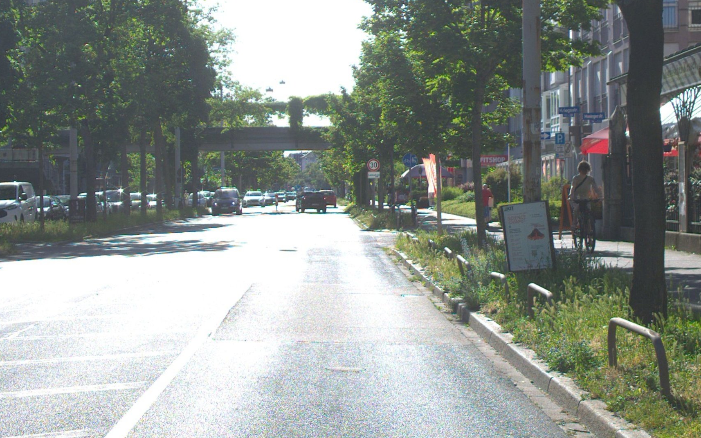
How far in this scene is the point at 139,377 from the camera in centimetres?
1164

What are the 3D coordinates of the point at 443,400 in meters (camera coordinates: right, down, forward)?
(0.71, 1.36, 10.61)

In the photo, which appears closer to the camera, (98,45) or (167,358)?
(167,358)

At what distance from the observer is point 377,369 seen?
1250cm

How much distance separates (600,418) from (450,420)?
1061mm

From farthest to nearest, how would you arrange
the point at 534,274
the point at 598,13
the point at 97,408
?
the point at 598,13 > the point at 534,274 > the point at 97,408

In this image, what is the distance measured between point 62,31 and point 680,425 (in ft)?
148

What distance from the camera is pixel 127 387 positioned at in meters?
11.0

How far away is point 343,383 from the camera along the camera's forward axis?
11574 mm

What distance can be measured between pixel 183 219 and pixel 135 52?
65.8 feet

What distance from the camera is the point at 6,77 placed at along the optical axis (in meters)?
36.0

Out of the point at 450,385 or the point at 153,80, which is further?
the point at 153,80

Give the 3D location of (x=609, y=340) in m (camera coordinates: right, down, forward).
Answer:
(2.24, 1.05, 12.16)

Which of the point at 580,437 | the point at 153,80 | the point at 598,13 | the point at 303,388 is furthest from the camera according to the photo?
the point at 153,80

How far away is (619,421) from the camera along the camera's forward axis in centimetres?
888

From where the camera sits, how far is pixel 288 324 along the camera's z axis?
1649 cm

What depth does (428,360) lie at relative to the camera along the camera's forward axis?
13.5 metres

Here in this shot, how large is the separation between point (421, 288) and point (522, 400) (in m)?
12.7

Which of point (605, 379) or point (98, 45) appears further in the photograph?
point (98, 45)

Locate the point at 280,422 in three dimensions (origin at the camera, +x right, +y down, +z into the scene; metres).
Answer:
(-0.47, 1.37, 9.47)

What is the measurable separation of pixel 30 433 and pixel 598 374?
448cm

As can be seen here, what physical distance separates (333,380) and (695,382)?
344 cm

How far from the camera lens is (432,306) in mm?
19796
